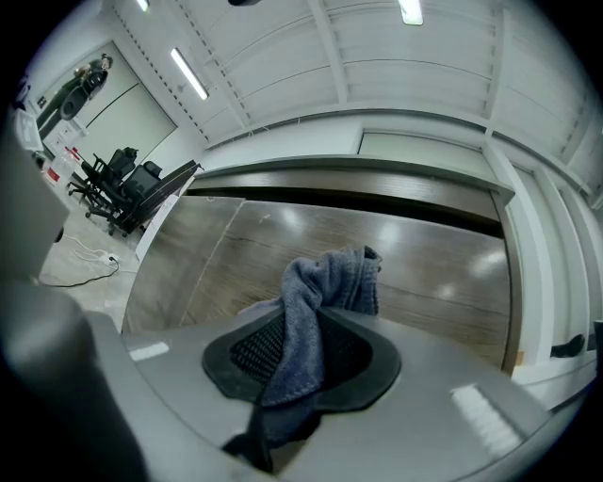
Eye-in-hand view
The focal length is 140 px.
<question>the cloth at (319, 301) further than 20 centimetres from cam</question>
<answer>No.</answer>
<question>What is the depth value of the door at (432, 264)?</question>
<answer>9.9 centimetres from the camera.</answer>
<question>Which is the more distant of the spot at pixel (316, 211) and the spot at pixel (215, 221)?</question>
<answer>That would be the spot at pixel (215, 221).</answer>
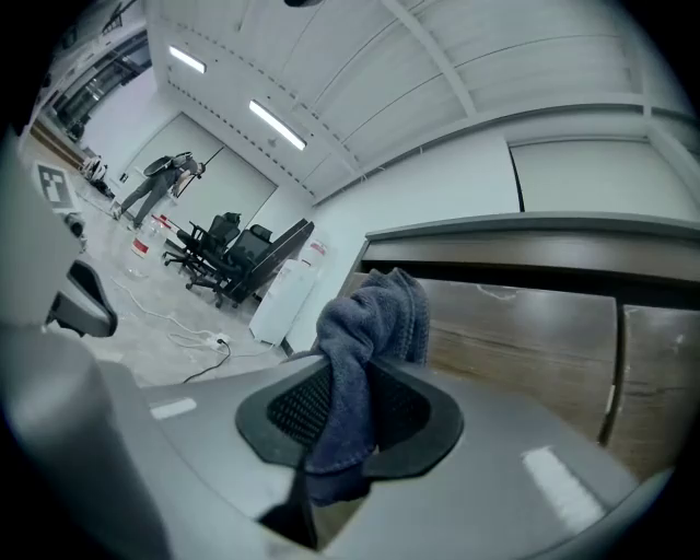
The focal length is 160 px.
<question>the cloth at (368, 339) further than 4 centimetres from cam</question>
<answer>Yes.</answer>
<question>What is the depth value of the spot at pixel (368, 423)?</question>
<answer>8.8 centimetres from the camera.</answer>
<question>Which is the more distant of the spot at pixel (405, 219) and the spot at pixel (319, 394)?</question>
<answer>That would be the spot at pixel (405, 219).</answer>
